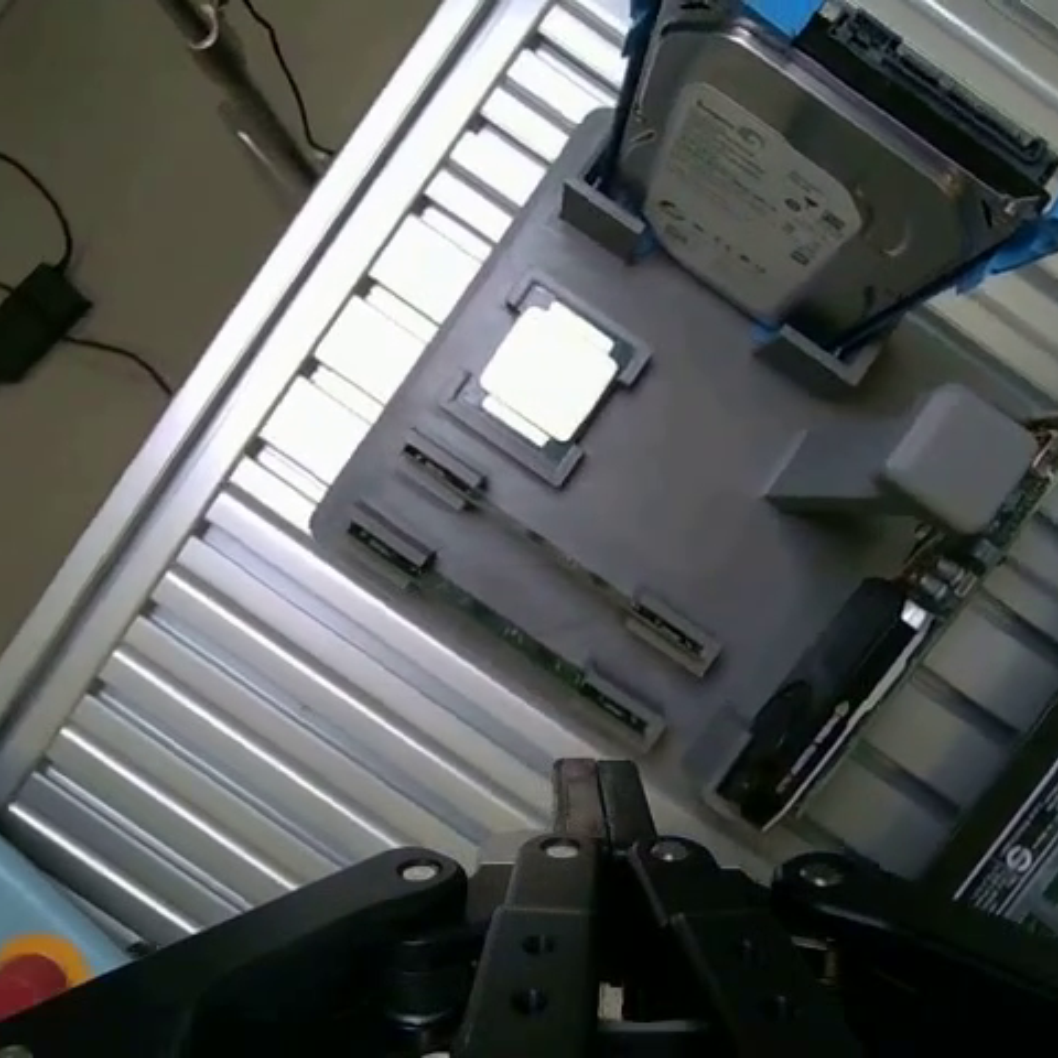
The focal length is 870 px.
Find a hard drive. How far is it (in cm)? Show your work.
Location: (818, 175)
Opposite edges: (648, 49), (959, 274)
Apparent size = √((959 - 648)² + (274 - 49)²) = 384 px
True size ≈ 9.9 cm
Distance = focal length · true size / apparent size = 870 · 9.9 / 384 = 22.4 cm
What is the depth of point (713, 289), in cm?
34.1
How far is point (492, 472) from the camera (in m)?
0.344
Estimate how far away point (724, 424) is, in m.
0.343
